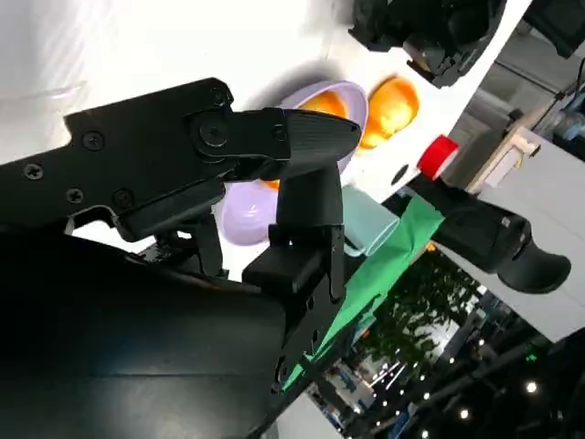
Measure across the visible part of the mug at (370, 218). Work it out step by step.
Actual span ≈ 9.1 cm
Edges: (370, 197), (372, 253)
Span in pixels = √((372 − 370)² + (253 − 197)²) = 56 px
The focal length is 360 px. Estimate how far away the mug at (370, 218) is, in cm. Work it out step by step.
Distance = focal length × actual span ÷ span in pixels = 360 × 9.1 ÷ 56 = 58.5 cm
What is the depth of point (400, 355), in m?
4.15
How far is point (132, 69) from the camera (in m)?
0.19
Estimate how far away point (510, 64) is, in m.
2.31
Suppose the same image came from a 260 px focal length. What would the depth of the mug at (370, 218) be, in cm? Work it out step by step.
Distance = focal length × actual span ÷ span in pixels = 260 × 9.1 ÷ 56 = 42.2 cm
